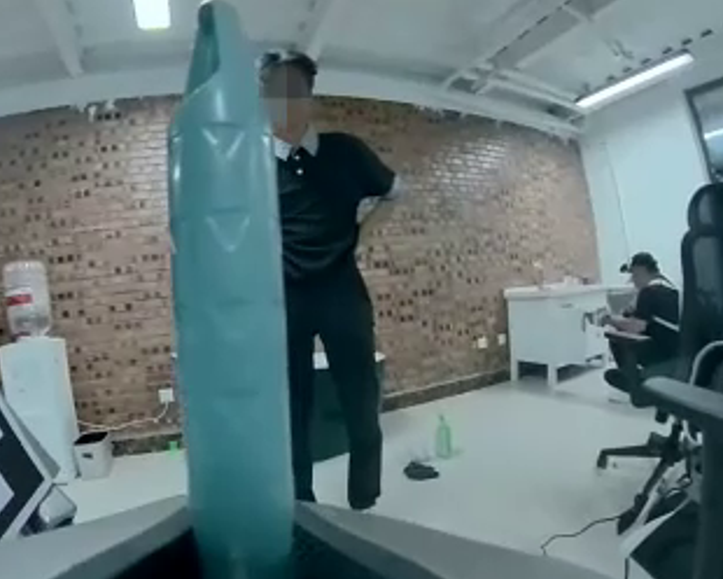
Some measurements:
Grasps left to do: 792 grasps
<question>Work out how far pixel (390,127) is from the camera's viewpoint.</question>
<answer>approx. 9.3 feet</answer>
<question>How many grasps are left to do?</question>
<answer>There are 792 grasps left to do.</answer>
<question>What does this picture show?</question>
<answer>A tall teal object stands close to the camera in a room with a brick wall, where one person is standing and another is seated near a white desk.</answer>
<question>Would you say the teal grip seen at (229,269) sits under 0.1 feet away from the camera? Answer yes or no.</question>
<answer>no</answer>
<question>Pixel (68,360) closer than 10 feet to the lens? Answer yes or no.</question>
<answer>yes</answer>
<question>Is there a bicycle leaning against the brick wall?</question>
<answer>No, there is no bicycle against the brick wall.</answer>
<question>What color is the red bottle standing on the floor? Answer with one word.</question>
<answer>Green</answer>
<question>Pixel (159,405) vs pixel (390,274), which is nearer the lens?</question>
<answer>pixel (159,405)</answer>
